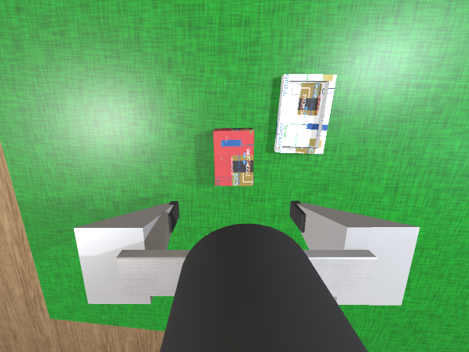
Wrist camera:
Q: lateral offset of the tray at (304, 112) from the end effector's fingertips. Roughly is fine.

4 inches right

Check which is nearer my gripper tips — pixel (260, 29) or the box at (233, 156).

the box

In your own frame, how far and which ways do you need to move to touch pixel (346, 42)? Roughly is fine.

6 inches right, 7 inches up, 6 inches forward

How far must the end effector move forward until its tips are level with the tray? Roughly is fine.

6 inches

